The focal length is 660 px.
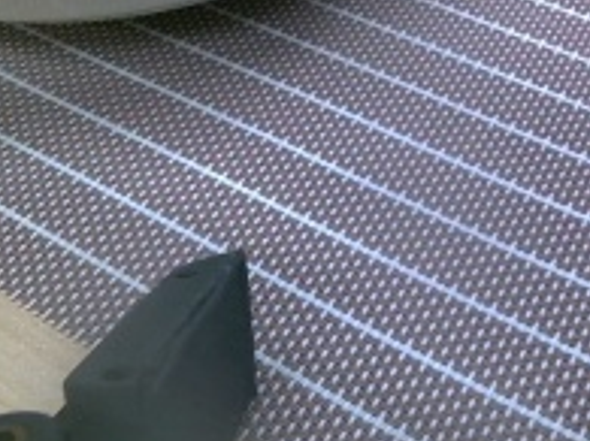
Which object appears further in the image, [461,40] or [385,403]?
[461,40]

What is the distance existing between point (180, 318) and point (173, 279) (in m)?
0.011

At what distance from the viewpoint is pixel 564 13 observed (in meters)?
0.144

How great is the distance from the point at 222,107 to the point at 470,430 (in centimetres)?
8.3

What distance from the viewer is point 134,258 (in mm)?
125

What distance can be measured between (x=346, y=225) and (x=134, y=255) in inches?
1.52

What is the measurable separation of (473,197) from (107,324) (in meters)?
0.069

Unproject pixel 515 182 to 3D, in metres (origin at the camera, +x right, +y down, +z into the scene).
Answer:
(0.042, -0.007, 0.121)

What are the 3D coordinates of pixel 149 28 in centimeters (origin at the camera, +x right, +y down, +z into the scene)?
(-3.2, -4.3, 15.8)

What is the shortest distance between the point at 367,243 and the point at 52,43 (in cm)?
8.9

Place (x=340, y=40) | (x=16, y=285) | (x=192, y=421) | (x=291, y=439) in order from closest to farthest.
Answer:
1. (x=192, y=421)
2. (x=291, y=439)
3. (x=16, y=285)
4. (x=340, y=40)

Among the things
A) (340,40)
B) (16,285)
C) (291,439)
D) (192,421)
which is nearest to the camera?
(192,421)

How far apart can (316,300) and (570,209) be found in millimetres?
50

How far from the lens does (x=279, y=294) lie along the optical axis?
11.6 centimetres

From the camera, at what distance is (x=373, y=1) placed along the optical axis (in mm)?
154

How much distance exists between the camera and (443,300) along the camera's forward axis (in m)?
0.110

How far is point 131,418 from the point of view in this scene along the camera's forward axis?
2.54 inches

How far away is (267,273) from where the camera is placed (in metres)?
0.119

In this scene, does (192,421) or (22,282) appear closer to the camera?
(192,421)

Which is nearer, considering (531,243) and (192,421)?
(192,421)

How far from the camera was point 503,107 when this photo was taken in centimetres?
13.1

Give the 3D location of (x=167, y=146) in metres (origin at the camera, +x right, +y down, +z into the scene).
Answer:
(-0.024, -0.015, 0.138)

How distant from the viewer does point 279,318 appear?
0.373 feet
